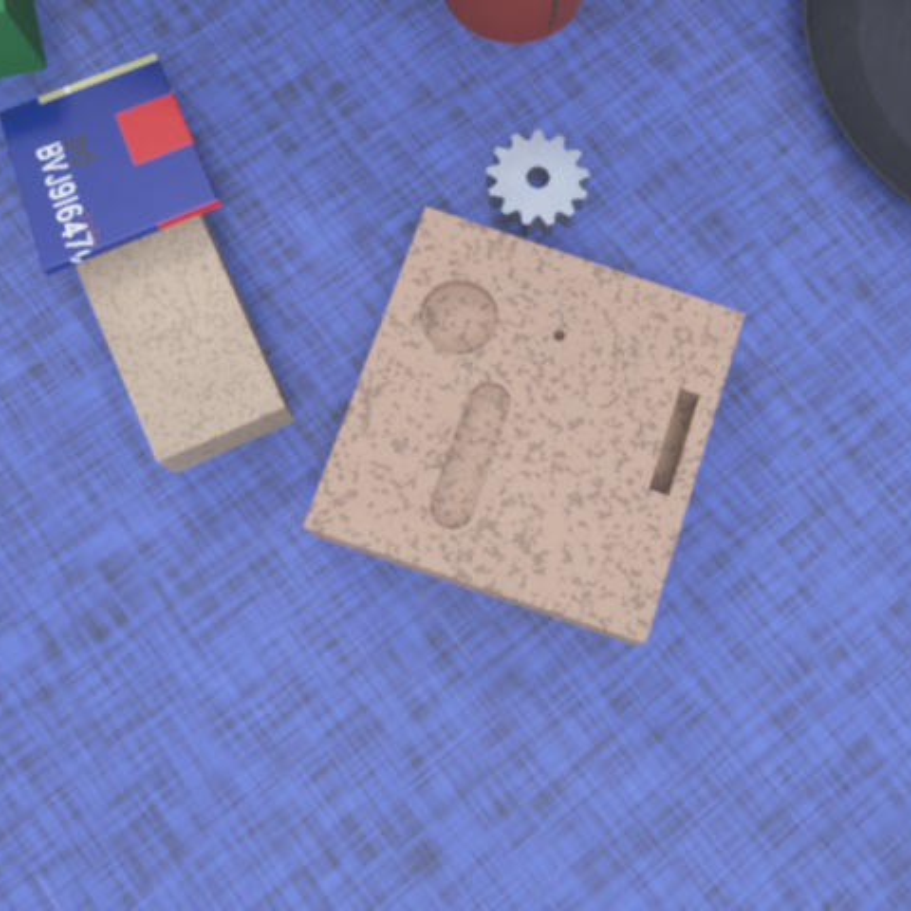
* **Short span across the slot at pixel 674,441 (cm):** 0.8
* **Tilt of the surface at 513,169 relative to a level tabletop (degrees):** 0
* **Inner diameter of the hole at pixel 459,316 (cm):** 2.8
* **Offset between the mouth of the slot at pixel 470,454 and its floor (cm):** 0.4
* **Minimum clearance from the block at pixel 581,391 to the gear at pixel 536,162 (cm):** 1.5
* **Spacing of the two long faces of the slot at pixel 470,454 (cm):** 1.5
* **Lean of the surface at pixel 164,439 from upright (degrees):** 90
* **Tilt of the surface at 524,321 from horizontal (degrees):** 0
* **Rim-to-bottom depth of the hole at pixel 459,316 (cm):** 0.6
